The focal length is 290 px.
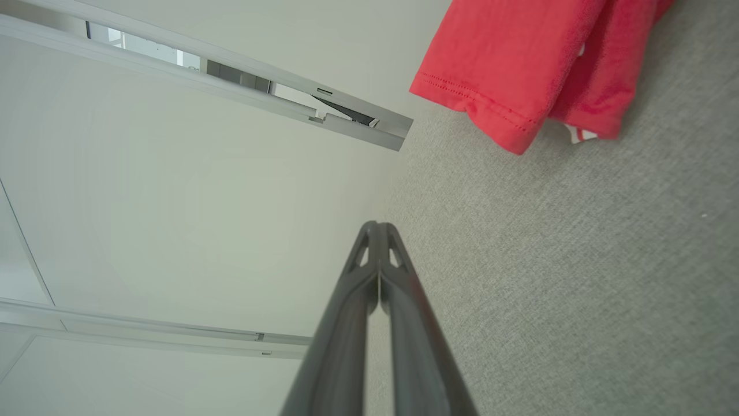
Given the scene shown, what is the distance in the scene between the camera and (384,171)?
0.790 meters

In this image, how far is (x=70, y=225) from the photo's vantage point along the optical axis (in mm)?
770

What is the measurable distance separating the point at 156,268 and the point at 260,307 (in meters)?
0.380

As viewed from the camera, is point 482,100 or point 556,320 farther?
point 482,100

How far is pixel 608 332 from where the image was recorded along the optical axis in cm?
12.3

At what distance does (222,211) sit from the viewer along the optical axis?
0.815 m

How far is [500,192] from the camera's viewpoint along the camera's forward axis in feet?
0.651

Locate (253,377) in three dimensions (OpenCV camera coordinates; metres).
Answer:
(-0.485, 0.725, 1.186)

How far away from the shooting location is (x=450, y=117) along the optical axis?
0.293 m

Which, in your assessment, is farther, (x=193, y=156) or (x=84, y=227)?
(x=84, y=227)

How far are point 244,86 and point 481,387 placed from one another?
0.695 metres

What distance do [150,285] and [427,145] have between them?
1.077m

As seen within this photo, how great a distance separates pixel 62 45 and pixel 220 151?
348 millimetres

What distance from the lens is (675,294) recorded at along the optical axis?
0.342 ft

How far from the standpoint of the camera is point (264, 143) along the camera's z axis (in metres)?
0.712

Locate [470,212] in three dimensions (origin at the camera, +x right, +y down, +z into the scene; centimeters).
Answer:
(8.1, 0.5, 22.3)

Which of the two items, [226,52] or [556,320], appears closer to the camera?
[556,320]

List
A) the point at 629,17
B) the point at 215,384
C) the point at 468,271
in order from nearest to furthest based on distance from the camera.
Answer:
the point at 629,17
the point at 468,271
the point at 215,384

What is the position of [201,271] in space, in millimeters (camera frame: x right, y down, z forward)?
(-557, 219, 943)

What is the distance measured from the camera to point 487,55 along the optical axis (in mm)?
176

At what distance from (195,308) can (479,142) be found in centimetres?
119.0

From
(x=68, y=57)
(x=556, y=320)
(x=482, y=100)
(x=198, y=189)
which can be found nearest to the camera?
(x=556, y=320)

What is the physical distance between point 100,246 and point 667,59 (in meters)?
1.189
